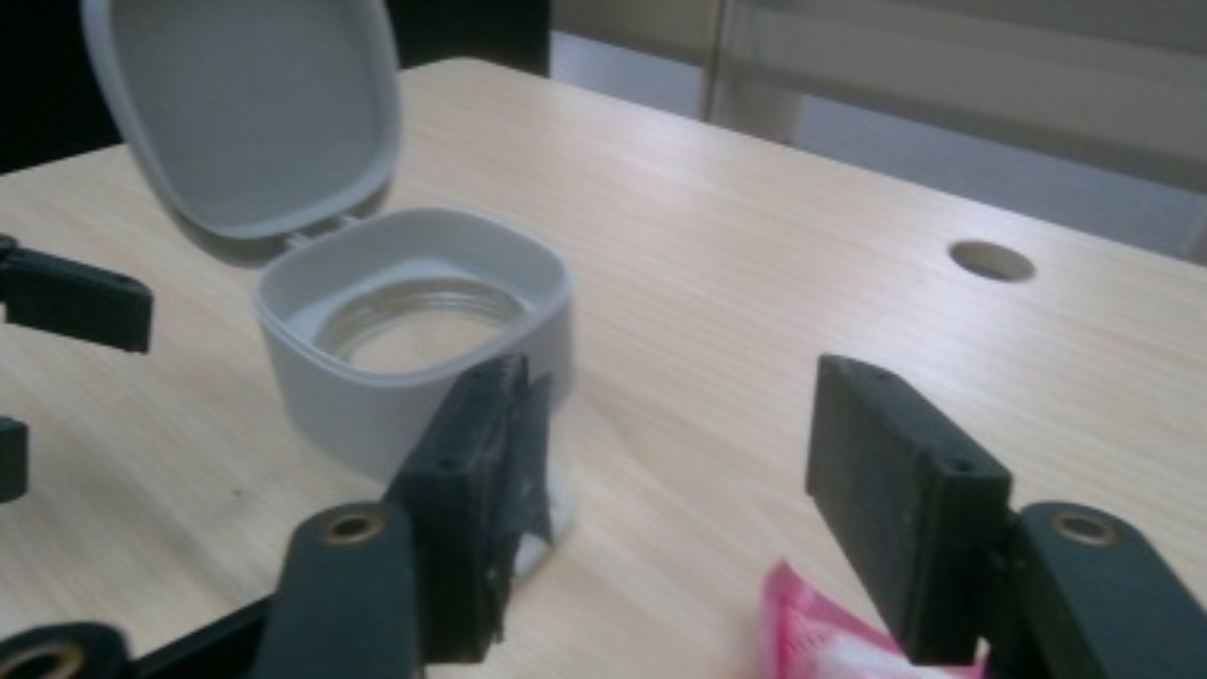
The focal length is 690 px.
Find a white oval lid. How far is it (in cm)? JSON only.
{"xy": [246, 67], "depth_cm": 17.5}
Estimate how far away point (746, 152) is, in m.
0.544
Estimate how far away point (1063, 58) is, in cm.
141.9
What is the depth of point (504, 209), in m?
0.449
